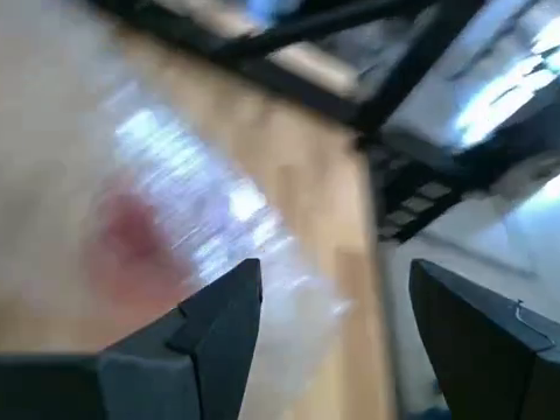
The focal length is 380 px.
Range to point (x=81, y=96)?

approx. 371mm

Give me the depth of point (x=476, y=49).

approx. 2933mm

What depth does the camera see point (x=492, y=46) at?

approx. 2869mm

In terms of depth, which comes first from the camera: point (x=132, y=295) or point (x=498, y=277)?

point (x=132, y=295)

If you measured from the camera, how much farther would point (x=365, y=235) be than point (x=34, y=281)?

approx. 177mm

